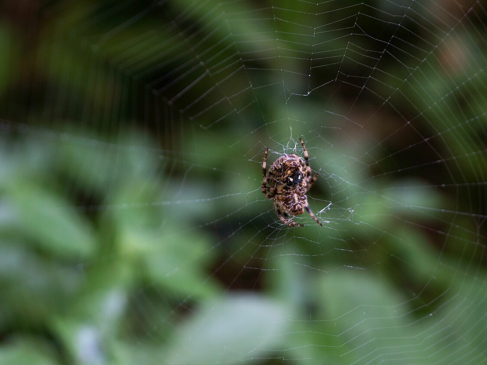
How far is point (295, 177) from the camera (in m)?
0.234
